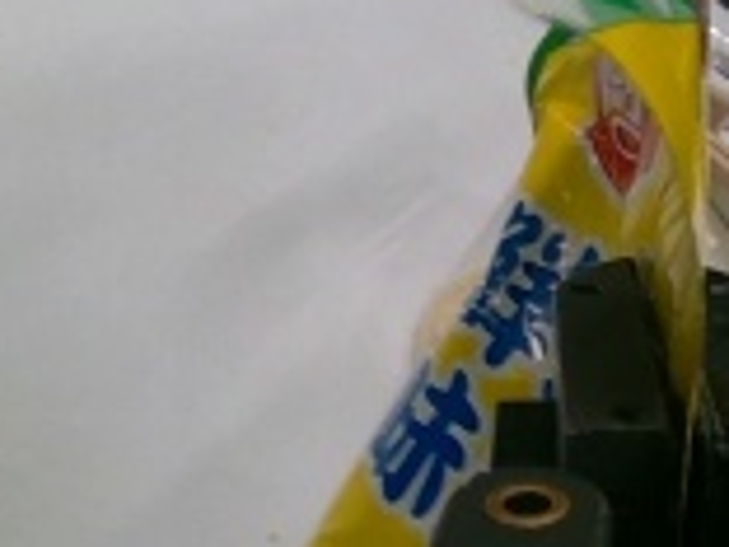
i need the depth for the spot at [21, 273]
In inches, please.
11.5 in.
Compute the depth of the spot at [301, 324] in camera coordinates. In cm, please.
31.3 cm.
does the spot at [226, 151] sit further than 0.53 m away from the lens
No.
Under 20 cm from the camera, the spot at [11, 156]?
No.
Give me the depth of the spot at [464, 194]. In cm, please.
36.9 cm.
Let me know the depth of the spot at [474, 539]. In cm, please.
6.9 cm.
